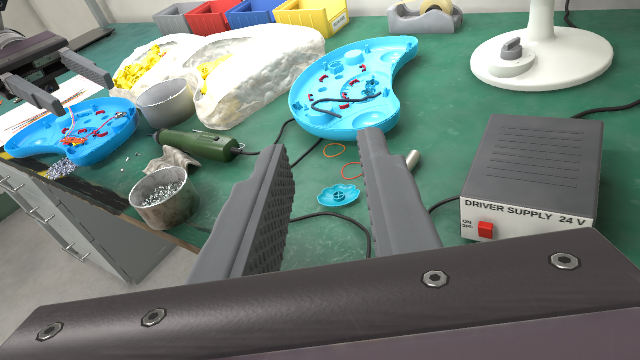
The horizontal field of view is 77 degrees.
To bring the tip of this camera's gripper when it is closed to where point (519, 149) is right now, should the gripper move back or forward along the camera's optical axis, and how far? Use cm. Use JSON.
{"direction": "forward", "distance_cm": 23.9}

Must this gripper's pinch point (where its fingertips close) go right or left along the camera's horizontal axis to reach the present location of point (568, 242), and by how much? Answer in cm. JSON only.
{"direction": "right", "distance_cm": 4.0}

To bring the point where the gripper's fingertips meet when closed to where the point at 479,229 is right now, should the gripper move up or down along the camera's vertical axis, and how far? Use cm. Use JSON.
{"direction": "down", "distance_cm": 5.9}

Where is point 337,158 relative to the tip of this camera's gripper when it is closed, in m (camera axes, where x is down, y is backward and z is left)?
(-0.024, -0.422, -0.024)

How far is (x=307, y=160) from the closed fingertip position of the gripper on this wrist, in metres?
0.44

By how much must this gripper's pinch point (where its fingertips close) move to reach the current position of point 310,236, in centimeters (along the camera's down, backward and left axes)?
(8.0, -31.4, 1.4)

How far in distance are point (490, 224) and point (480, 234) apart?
0.02 metres

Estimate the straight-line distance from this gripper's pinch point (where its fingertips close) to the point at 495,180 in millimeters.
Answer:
275

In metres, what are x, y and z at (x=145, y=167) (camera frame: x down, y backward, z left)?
(-0.023, -0.728, 0.318)

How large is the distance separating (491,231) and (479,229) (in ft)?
0.04

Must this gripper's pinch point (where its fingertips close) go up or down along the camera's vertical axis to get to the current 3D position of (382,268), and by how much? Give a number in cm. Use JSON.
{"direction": "down", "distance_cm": 2.5}

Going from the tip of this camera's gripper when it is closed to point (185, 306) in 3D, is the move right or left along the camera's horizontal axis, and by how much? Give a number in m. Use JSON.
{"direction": "left", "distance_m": 0.027}

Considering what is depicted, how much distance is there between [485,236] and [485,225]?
0.059 ft

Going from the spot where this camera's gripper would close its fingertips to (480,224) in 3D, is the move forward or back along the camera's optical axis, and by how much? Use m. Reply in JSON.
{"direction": "forward", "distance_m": 0.214}

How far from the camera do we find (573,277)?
6.1cm

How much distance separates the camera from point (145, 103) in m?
0.86

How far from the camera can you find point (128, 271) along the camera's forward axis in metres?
1.52

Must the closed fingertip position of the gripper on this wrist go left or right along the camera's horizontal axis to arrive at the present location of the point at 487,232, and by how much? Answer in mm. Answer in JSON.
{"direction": "right", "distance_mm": 165}

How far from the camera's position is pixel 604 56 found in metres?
0.61

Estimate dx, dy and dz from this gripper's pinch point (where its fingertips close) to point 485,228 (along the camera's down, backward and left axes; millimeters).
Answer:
(57, -211, -162)
